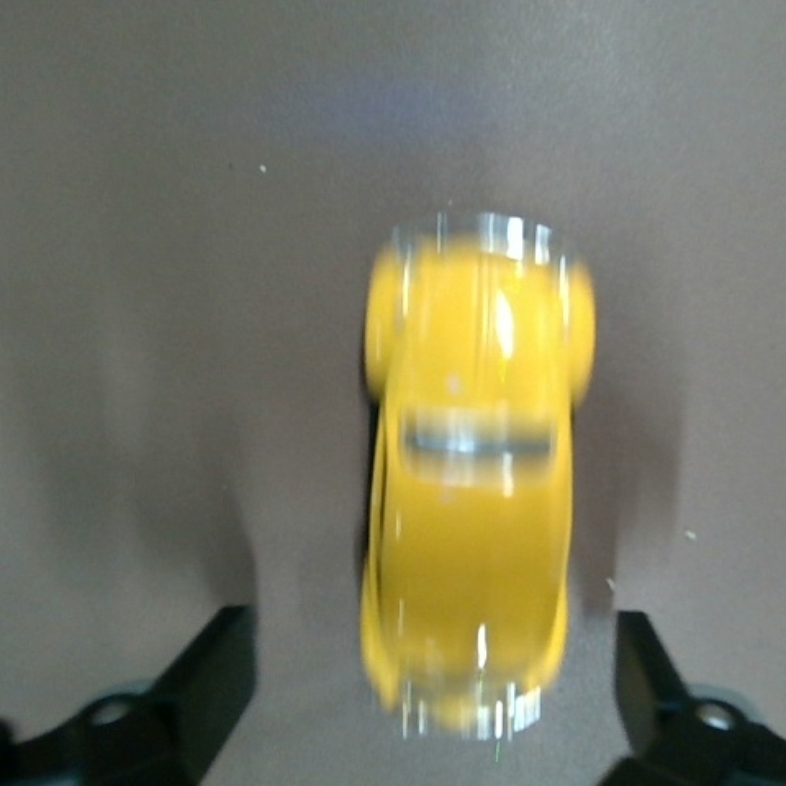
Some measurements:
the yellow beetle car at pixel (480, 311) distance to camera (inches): 5
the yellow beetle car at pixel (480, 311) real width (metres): 0.04
